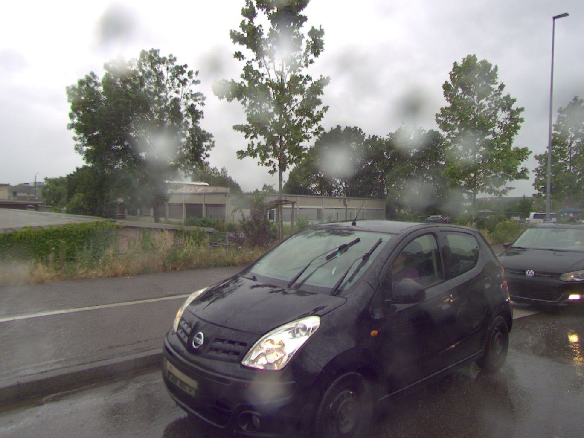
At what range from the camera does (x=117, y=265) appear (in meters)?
8.20

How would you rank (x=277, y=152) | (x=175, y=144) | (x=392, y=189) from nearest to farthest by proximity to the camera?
(x=277, y=152) → (x=175, y=144) → (x=392, y=189)

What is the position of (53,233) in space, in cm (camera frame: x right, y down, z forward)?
(-1009, 58, 1744)

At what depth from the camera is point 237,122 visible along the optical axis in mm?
12921

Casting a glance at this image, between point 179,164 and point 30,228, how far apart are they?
24.4 m

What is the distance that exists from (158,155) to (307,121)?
1003 inches

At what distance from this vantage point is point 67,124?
31798 mm

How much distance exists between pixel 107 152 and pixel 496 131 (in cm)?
2614

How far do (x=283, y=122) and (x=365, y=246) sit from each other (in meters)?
8.84

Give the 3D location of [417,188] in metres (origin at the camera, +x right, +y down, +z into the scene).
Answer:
(17.87, -4.19, 61.32)

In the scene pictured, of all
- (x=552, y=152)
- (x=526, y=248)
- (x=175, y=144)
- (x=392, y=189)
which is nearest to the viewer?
(x=526, y=248)

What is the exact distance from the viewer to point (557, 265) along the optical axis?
6.96 m

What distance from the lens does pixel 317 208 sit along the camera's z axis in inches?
2227

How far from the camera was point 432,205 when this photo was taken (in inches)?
2558

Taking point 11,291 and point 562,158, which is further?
point 562,158

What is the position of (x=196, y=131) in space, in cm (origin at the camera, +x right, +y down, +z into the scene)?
(-846, -748, 3696)

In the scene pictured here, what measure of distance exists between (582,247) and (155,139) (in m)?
33.6

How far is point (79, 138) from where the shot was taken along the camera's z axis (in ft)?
108

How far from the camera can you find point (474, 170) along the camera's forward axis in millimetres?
20100

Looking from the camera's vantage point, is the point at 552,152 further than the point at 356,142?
No

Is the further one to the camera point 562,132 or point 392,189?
point 392,189

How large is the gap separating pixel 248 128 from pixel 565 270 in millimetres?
8856

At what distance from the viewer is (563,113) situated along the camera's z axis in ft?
94.2
